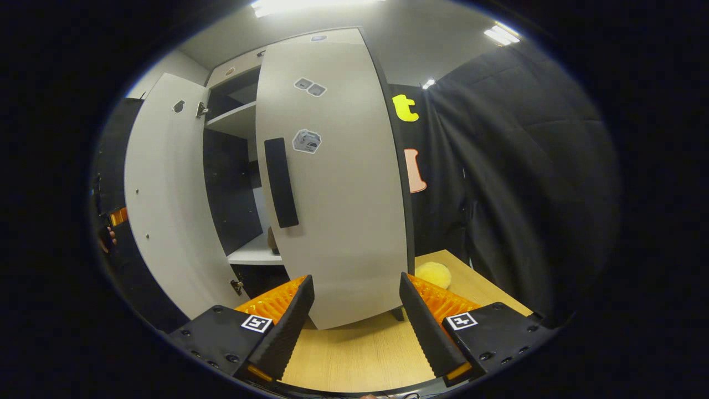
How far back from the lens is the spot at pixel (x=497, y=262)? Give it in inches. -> 26.4 inches
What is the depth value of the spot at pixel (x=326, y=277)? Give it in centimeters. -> 30.8 centimeters
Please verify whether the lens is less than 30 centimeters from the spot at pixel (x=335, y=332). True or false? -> false
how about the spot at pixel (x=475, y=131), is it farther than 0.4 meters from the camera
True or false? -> true
